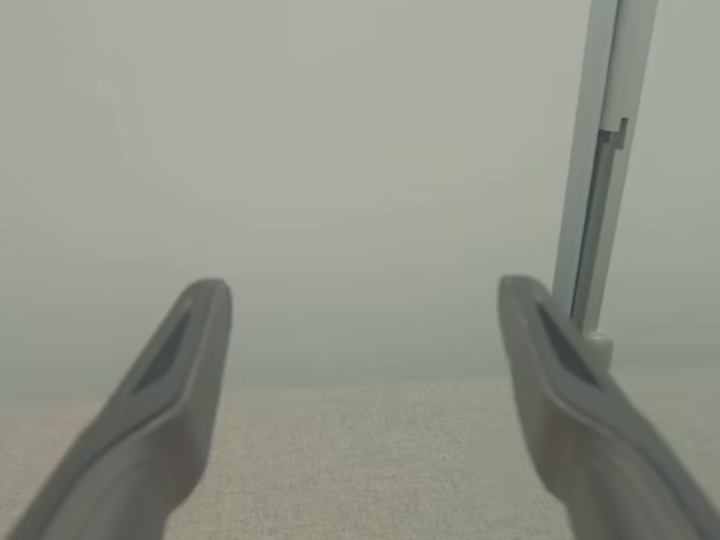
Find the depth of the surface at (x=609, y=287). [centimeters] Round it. 80 centimeters, roughly.
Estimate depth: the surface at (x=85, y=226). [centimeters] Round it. It's 67 centimeters away.
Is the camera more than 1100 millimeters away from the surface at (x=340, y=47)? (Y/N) N
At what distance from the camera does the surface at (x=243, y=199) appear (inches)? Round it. Looks like 27 inches.
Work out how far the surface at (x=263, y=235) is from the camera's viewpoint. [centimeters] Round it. The depth is 70 centimeters.
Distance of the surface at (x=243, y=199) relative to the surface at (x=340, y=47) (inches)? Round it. Around 7 inches, point to point.
